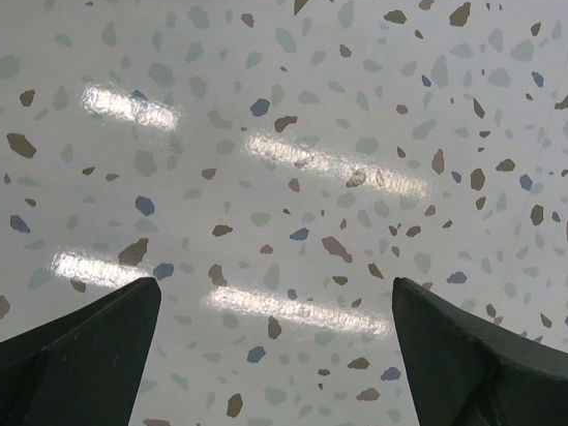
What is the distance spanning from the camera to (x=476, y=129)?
0.343 meters

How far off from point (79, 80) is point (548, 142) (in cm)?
39.1

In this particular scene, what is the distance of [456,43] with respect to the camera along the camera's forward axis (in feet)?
1.097

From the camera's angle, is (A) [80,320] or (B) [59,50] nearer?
(A) [80,320]

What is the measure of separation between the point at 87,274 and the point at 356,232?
0.209 m

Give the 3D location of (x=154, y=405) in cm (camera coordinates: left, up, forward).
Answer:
(10.1, -15.1, 31.4)

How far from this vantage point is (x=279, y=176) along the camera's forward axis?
0.318 m

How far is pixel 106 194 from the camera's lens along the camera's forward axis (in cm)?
29.8

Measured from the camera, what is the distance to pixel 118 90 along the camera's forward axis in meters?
0.295

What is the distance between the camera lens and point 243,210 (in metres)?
0.315

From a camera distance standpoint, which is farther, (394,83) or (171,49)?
(394,83)

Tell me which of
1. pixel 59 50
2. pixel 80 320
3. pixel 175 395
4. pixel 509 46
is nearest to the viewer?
pixel 80 320

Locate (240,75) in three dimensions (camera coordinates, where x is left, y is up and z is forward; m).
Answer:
(0.033, 0.104, 0.308)

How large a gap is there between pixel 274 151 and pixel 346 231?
8.7 centimetres

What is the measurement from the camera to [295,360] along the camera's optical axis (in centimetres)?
33.0

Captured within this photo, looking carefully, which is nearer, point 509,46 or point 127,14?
point 127,14

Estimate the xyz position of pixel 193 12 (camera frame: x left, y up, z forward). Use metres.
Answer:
(0.066, 0.147, 0.299)

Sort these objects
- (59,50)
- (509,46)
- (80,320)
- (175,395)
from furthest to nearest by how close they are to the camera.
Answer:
(509,46), (175,395), (59,50), (80,320)

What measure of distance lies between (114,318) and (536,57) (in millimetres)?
394

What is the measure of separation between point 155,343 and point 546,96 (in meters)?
0.394

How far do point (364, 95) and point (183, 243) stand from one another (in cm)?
18.5

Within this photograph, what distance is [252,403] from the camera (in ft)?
1.073

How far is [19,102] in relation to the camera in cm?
28.5
